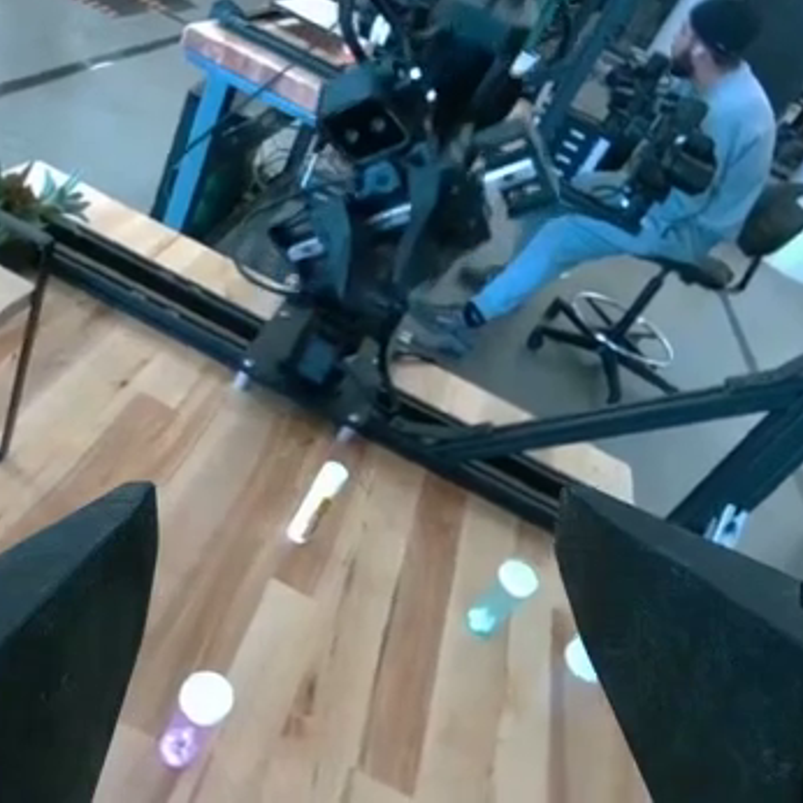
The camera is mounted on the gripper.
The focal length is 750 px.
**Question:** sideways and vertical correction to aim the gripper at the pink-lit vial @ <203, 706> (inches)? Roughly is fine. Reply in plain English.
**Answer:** To center the pink-lit vial @ <203, 706> on the tool axis, the gripper moves 2 inches left and 9 inches down.

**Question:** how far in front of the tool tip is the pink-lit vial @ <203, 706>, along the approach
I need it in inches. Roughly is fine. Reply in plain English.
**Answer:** The axial distance from the jaws to the pink-lit vial @ <203, 706> is 8 inches.

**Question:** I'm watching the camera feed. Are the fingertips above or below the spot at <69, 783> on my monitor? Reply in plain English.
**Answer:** In the photo, the fingertips are above the spot at <69, 783>.

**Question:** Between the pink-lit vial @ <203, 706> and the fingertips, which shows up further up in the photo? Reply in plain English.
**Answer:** The fingertips are further up in the photo.

